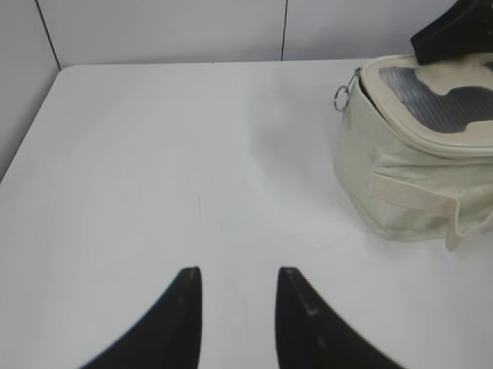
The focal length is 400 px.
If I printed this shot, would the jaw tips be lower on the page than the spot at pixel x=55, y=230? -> Yes.
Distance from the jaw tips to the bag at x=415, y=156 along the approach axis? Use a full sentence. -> Counting only the direction the gripper points, the bag at x=415, y=156 is ahead of the jaw tips by 25.8 cm.
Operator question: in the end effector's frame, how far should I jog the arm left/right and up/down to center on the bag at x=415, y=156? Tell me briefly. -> The gripper should go 16.5 cm right and 3.4 cm down.
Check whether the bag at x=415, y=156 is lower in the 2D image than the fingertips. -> No.
